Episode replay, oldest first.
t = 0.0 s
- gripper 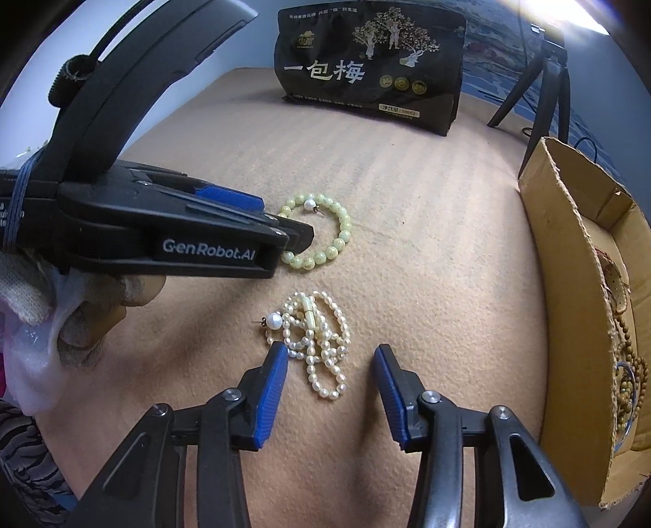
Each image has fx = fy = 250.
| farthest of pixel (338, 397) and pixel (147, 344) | Pixel (147, 344). |
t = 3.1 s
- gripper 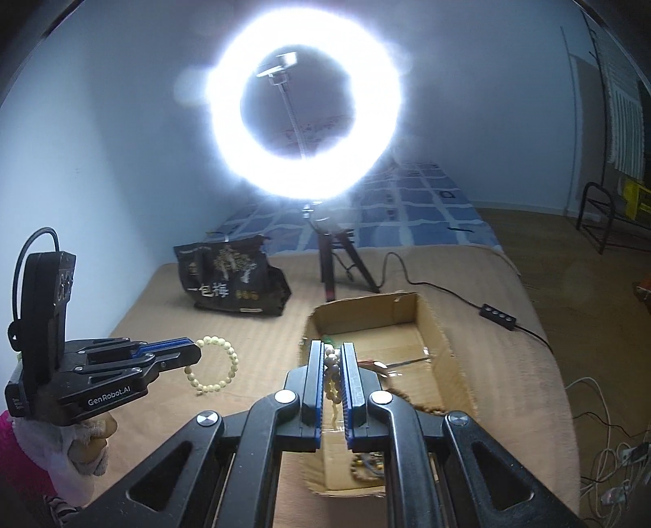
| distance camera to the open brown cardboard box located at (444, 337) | 0.280 meters. |
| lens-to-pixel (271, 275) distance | 0.426 meters. |
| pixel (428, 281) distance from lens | 0.463 meters. |
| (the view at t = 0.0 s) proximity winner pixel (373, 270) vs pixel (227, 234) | Pixel (227, 234). |
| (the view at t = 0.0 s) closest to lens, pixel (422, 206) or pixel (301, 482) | Pixel (301, 482). |
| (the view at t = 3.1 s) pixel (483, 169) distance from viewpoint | 1.292 meters. |
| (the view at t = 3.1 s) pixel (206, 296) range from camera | 0.482 meters. |
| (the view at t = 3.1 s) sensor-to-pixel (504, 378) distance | 0.267 meters. |
